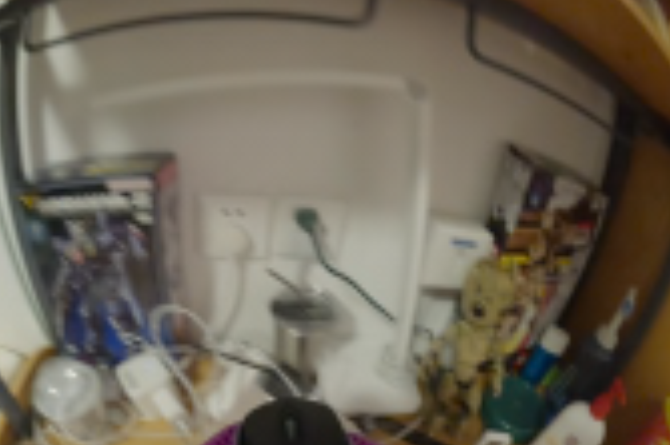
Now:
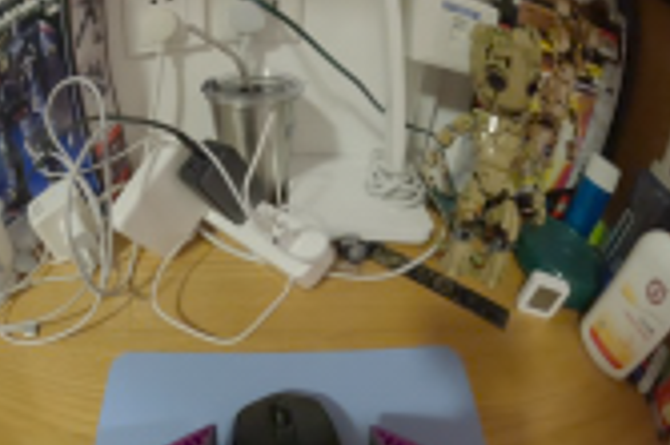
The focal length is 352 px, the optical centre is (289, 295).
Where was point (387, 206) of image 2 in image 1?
[390, 388]
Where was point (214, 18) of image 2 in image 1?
[275, 234]
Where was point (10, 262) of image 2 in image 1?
[104, 416]
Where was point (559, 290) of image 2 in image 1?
[504, 440]
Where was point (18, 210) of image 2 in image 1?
[93, 361]
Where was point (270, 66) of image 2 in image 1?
[314, 277]
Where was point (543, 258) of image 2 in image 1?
[497, 416]
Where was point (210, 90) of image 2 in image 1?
[276, 314]
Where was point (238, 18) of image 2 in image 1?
[294, 240]
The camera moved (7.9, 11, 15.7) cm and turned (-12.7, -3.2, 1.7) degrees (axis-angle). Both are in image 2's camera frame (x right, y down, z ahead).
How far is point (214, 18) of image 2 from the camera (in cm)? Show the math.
Match in image 1: (275, 234)
Lens distortion: too large to triangulate
Depth ≈ 26.4 cm
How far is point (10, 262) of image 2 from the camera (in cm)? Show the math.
Match in image 1: (104, 416)
Lens distortion: too large to triangulate
Depth ≈ 28.2 cm
